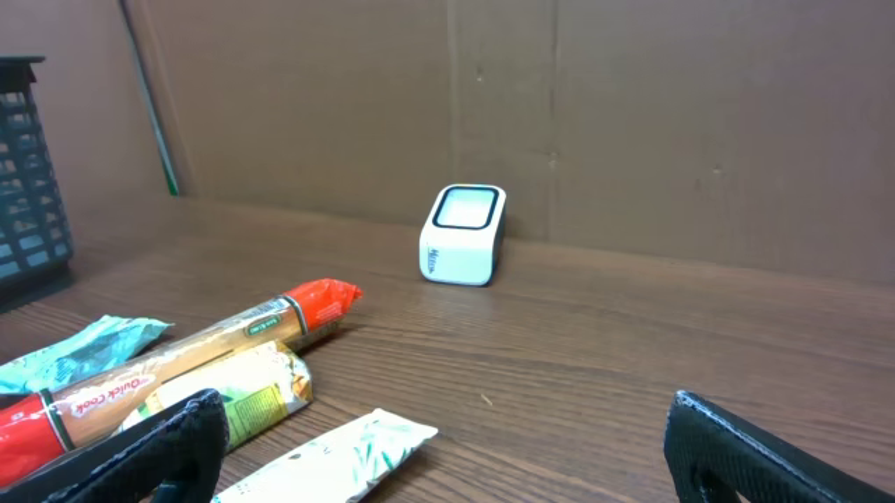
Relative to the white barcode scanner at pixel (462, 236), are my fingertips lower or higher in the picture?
In the picture, the fingertips appear lower than the white barcode scanner at pixel (462, 236).
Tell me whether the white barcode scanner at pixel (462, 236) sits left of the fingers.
no
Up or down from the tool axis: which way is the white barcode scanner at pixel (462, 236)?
Shift down.
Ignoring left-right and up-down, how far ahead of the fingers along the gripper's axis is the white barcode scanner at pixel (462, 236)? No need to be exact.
Estimated 16 in.
